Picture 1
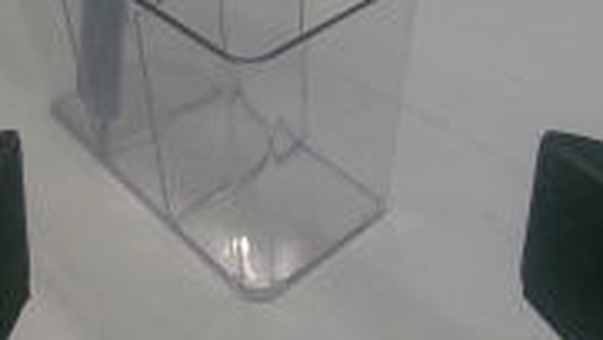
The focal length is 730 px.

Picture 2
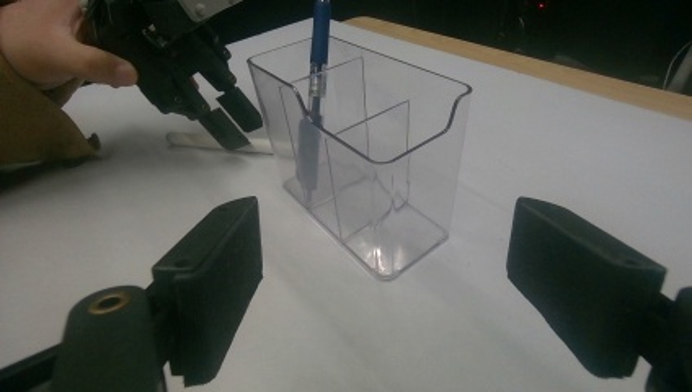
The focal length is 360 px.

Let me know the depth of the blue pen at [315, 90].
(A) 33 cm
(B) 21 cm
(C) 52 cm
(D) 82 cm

(B)

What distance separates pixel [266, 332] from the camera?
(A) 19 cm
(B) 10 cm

(A)

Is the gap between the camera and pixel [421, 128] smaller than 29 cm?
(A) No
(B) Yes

(B)

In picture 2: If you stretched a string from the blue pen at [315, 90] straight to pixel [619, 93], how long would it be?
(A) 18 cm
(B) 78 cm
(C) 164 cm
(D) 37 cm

(D)

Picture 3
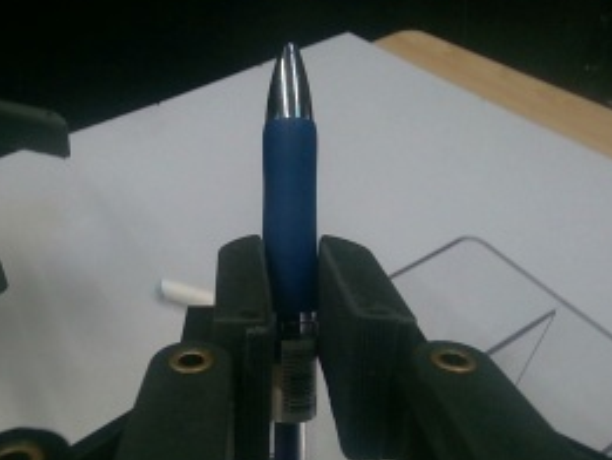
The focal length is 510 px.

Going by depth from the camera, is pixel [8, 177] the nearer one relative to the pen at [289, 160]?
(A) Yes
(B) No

(B)

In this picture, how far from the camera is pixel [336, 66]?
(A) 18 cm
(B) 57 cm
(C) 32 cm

(B)

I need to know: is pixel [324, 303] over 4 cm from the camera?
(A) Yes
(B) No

(A)

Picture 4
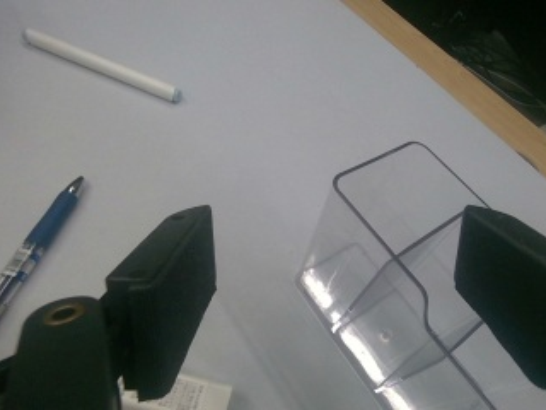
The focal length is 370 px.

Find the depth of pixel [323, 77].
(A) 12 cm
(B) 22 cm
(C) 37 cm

(C)

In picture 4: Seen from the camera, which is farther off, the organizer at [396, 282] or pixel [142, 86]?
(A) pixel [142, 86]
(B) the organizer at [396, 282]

(A)

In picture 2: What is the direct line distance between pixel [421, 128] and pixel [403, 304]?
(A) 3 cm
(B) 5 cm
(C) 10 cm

(C)

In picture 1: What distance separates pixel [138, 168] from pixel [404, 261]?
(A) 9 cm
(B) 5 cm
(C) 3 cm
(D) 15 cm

(A)

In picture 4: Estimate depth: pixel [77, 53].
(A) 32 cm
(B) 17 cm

(A)

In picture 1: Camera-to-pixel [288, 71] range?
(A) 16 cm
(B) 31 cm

(A)

